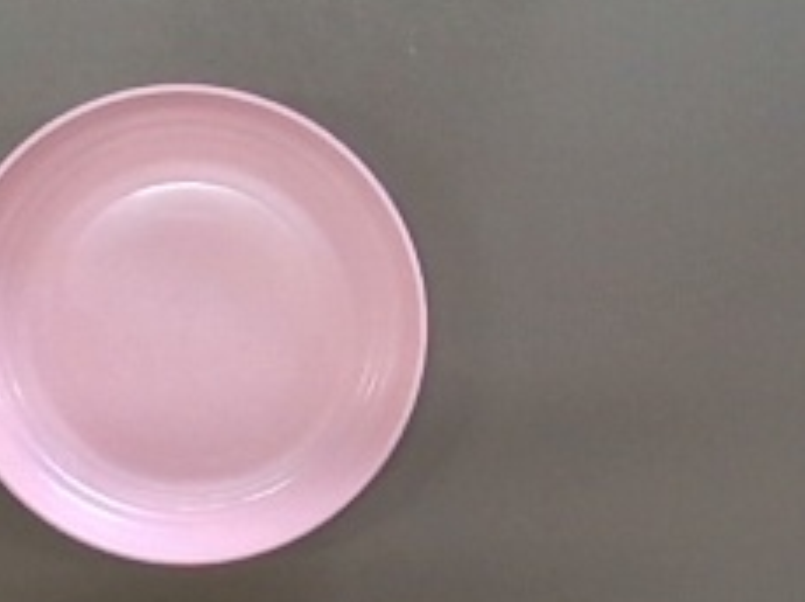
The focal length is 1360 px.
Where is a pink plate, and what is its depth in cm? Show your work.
Pixel: (180, 323)
Edges: (185, 85), (185, 565)
Span in pixels = 565 - 85 = 480 px
Actual span: about 19.7 cm
Distance from the camera = focal length * actual span / span in pixels = 1360 * 19.7 / 480 = 55.8 cm
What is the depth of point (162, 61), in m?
0.56
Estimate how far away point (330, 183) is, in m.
0.55
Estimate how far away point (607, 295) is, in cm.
57.4
